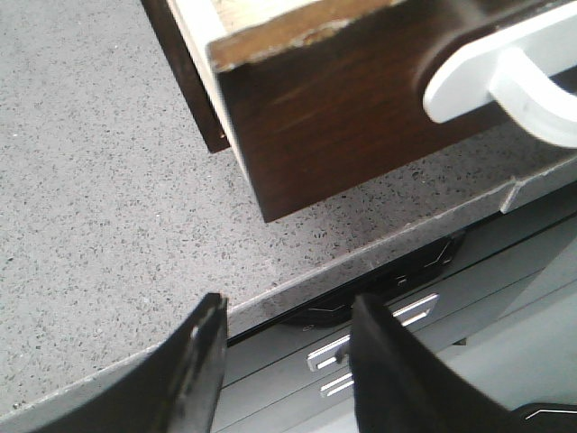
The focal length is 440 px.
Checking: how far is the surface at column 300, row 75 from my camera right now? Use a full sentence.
From the lens, the surface at column 300, row 75 is about 102 mm away.

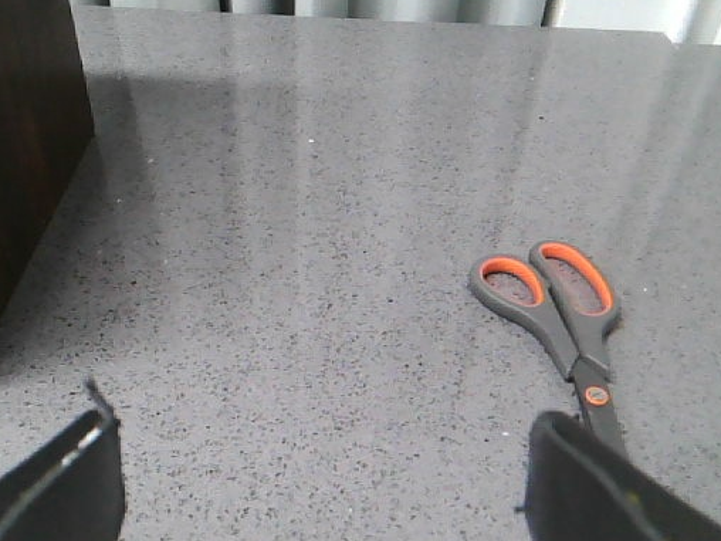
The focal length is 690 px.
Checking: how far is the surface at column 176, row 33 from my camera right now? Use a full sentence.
From the lens, the surface at column 176, row 33 is about 657 mm away.

